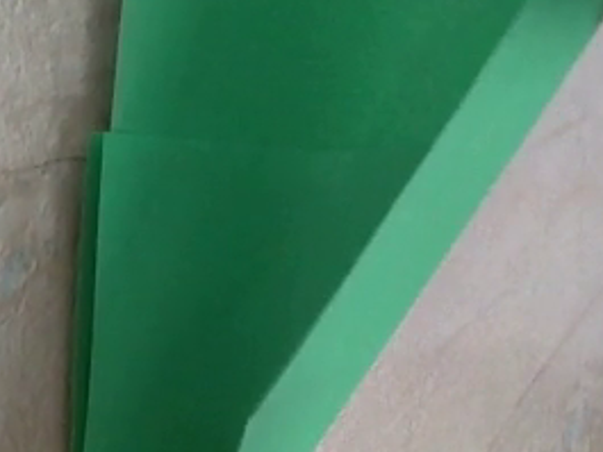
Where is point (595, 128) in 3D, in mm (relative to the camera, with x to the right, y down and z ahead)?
(66, -22, 214)

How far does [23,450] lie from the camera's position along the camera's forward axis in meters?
0.08

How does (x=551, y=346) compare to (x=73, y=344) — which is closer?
(x=73, y=344)

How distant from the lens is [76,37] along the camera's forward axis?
8.2cm

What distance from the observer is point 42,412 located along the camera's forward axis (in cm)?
8.0

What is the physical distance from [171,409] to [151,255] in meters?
0.01

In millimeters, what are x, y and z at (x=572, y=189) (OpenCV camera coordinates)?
(58, -8, 204)

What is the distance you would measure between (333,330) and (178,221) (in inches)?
0.74

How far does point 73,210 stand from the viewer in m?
0.08

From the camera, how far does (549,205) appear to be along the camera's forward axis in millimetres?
192

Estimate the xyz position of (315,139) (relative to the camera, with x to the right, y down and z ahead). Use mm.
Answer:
(1, -8, 86)

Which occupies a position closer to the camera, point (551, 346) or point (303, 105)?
point (303, 105)

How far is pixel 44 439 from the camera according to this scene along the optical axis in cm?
8.1

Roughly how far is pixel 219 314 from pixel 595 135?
5.96 inches

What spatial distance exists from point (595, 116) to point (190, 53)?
149 millimetres

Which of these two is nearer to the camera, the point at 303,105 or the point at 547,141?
the point at 303,105

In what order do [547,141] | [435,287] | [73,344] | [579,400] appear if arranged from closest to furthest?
1. [73,344]
2. [435,287]
3. [547,141]
4. [579,400]

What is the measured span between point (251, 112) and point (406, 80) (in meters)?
0.01

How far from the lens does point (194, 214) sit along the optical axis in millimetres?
86

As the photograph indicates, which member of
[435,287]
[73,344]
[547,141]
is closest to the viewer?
[73,344]

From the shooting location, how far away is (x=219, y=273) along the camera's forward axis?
8.6cm

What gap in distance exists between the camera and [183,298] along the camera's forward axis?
0.09 m

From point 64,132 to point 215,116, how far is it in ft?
0.05
